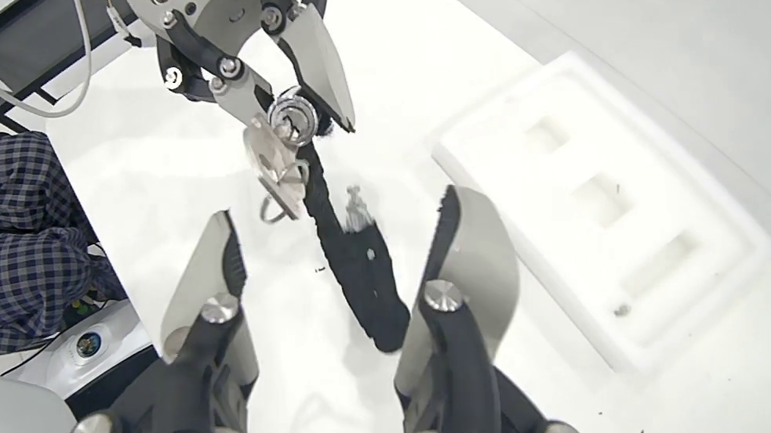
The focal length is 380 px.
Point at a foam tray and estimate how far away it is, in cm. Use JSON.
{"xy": [711, 232], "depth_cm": 34.9}
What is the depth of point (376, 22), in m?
0.54
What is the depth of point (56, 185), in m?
0.69
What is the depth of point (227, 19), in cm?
17.1
